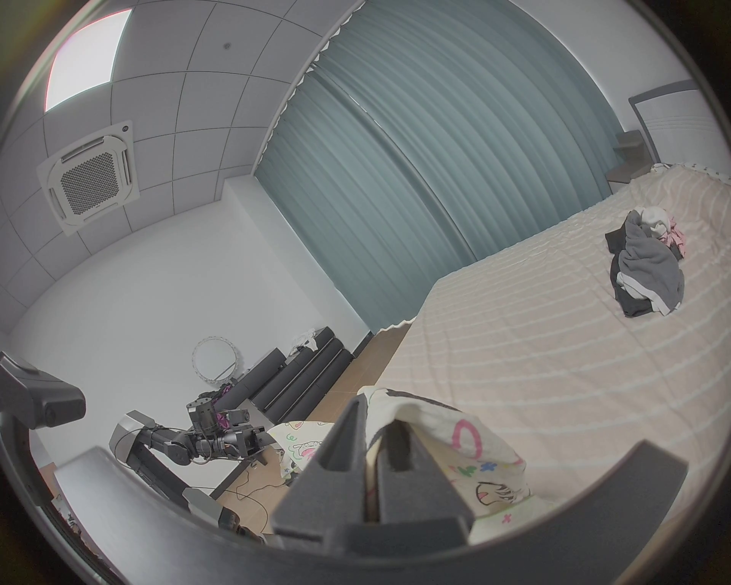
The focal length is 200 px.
(1) What's the distance to the spot at pixel (465,154) from the camera position?
A. 11.54 meters
B. 1.18 meters
C. 2.53 meters
D. 5.40 meters
Solution: B. 1.18 meters
(2) depth from camera for the spot at pixel (409,327)
A. 1.53 meters
B. 2.24 meters
C. 1.04 meters
Solution: B. 2.24 meters
(3) What is the distance between the camera and the spot at pixel (461,157)?
A. 0.67 meters
B. 1.21 meters
C. 0.37 meters
D. 0.20 meters
Solution: B. 1.21 meters
(4) Work out how far the spot at pixel (335,216) is from the camera's viewpoint.
A. 0.58 meters
B. 3.91 meters
C. 1.10 meters
D. 2.07 meters
Solution: D. 2.07 meters
(5) Determine the distance from the spot at pixel (335,216) to the spot at pixel (465,154).
A. 1.40 meters
B. 0.79 meters
Solution: A. 1.40 meters
